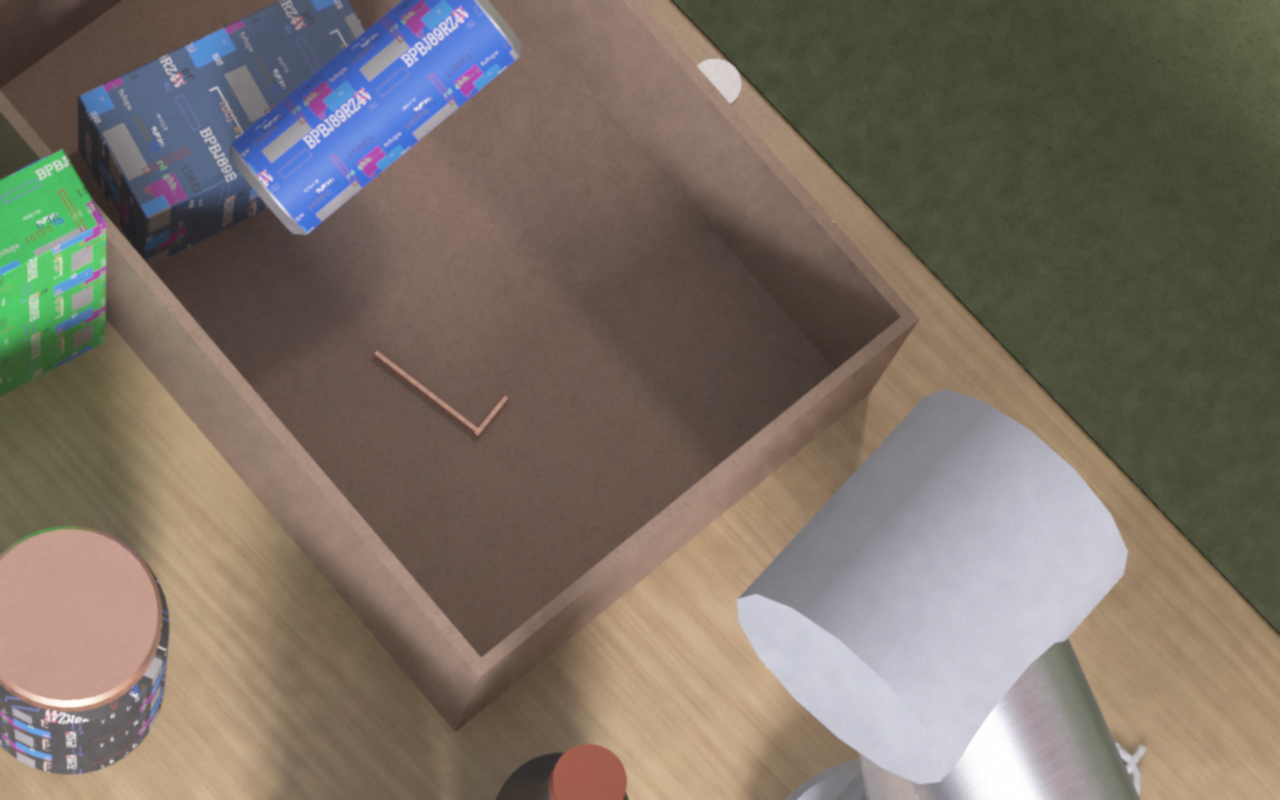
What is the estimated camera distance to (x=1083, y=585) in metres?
1.407

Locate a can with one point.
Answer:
(371, 105)

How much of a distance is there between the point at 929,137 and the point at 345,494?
2.547ft

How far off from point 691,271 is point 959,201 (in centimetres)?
68.0

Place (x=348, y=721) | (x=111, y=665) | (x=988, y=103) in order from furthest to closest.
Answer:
(x=988, y=103), (x=348, y=721), (x=111, y=665)

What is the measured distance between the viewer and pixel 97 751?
1.729 metres

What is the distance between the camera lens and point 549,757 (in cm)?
165.7

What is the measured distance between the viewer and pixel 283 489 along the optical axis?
5.791 feet

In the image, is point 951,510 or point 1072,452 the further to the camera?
point 1072,452

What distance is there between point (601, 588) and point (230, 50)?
30.4 cm

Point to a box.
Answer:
(195,118)

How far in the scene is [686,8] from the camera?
2667 mm

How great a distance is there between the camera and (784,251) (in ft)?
5.998

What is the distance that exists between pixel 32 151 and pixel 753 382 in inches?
14.33

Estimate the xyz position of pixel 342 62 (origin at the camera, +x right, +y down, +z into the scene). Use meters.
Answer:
(-0.133, -0.151, 1.752)

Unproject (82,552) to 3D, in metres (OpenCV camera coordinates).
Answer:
(-0.236, 0.065, 1.661)

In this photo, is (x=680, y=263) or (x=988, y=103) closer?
(x=680, y=263)

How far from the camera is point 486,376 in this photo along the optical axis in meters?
1.851

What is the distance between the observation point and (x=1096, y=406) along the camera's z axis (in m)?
2.586
